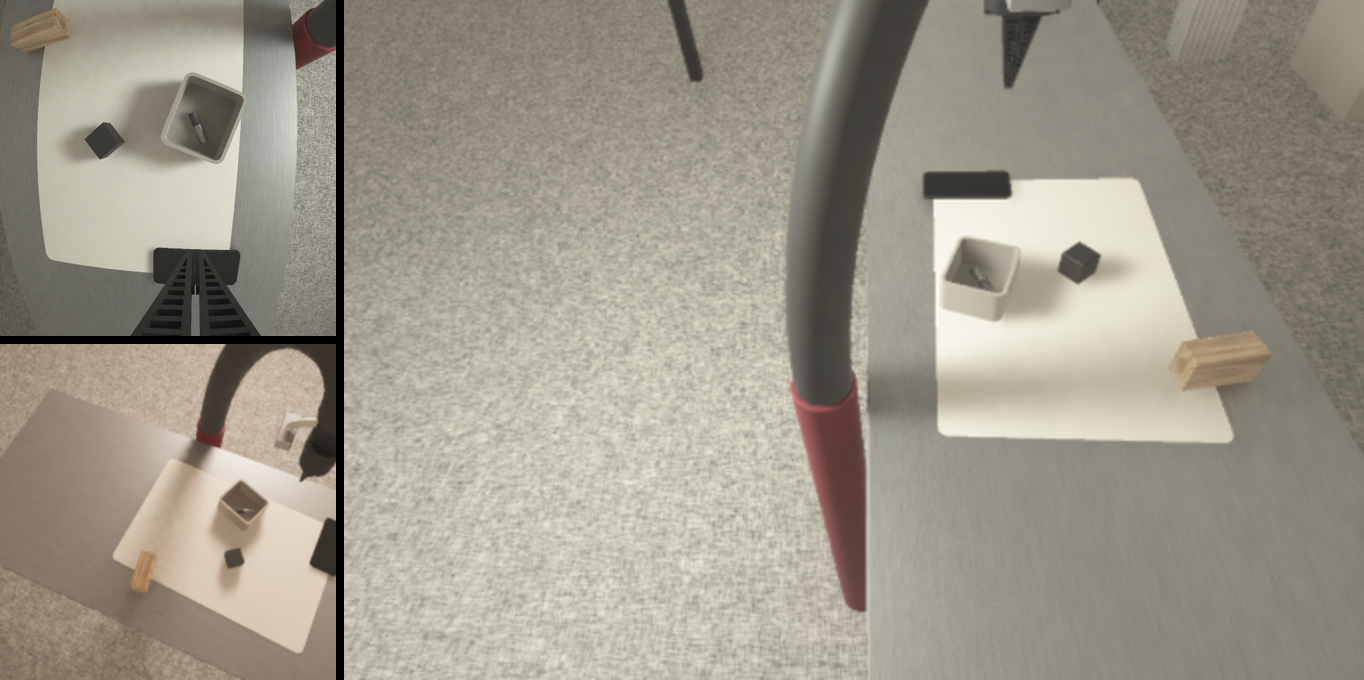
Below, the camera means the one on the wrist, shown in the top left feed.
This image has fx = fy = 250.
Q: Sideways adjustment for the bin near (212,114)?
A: 1.1 in right
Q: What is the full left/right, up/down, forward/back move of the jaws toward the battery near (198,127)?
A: 0.2 in right, 3.1 in up, 10.1 in forward
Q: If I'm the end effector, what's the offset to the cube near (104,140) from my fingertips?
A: 5.3 in left, 2.4 in up, 9.0 in forward
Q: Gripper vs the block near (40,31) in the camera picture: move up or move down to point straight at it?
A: up
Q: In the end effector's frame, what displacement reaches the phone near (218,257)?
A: 1.7 in right, 5.7 in down, 10.7 in forward
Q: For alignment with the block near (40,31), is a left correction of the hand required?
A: yes
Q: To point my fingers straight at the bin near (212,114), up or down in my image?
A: up
